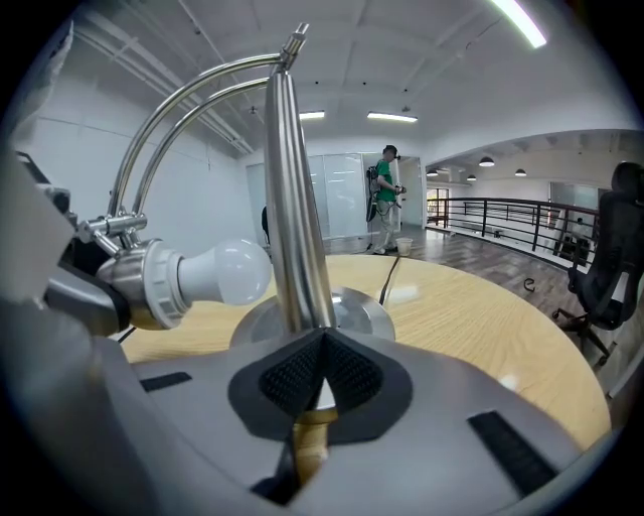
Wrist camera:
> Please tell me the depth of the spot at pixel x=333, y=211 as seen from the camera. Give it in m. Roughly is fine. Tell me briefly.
The spot at pixel x=333, y=211 sits 4.2 metres from the camera.
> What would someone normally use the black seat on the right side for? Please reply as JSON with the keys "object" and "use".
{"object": "office chair", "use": "sitting on, usually while working at a desk or table"}
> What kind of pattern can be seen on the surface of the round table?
The tabletop has a light wood-grain pattern.
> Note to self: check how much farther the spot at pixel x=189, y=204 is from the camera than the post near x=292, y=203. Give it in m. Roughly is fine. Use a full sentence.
The camera's distance to the spot at pixel x=189, y=204 is greater than its distance to the post near x=292, y=203 by 1.9 metres.
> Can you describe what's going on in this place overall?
This is a wide, fisheye view of a bright indoor space with white walls and ceiling lights, seen from just above a round wooden table. A metal stand with curved arms and a light bulb is close to the camera. In the background, a person in a green top and dark cap stands near glass panels, with a black railing and an office chair off to the right.
